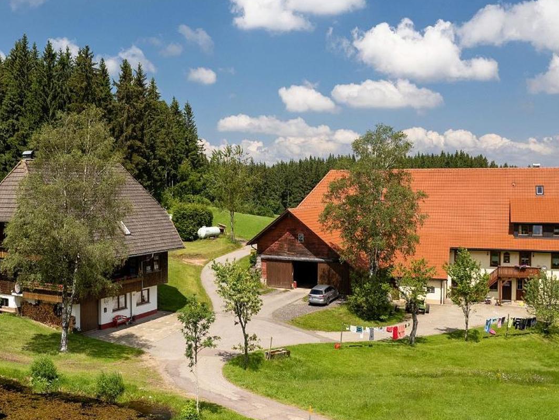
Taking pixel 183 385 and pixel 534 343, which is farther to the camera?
pixel 534 343

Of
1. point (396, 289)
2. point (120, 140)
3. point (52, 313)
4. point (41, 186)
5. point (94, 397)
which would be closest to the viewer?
point (94, 397)

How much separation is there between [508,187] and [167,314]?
108 ft

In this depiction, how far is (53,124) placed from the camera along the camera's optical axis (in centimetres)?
6141

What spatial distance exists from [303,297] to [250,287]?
19630 mm

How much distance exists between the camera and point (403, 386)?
2523cm

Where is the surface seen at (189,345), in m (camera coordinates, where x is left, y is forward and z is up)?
(4.07, 22.82, -6.05)

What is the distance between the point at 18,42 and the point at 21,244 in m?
60.9

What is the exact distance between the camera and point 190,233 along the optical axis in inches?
2609

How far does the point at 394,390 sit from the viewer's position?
80.1 ft

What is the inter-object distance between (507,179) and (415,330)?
2367cm

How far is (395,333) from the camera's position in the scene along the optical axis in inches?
1382

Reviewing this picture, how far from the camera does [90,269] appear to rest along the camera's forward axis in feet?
86.9

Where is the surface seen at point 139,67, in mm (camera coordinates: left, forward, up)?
(19338, 69190, 19561)

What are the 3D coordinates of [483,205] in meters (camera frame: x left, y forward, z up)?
(-17.57, 50.31, 0.40)

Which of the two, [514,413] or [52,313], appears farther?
[52,313]

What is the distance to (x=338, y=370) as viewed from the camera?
2775 cm

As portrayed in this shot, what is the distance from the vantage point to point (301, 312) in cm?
3954

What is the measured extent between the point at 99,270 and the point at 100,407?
7858mm

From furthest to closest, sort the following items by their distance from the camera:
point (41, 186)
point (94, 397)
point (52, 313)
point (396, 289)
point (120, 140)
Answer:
point (120, 140)
point (396, 289)
point (52, 313)
point (41, 186)
point (94, 397)

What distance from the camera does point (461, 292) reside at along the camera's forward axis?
35.7 meters

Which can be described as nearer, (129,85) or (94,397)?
(94,397)

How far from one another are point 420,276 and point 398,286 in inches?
191
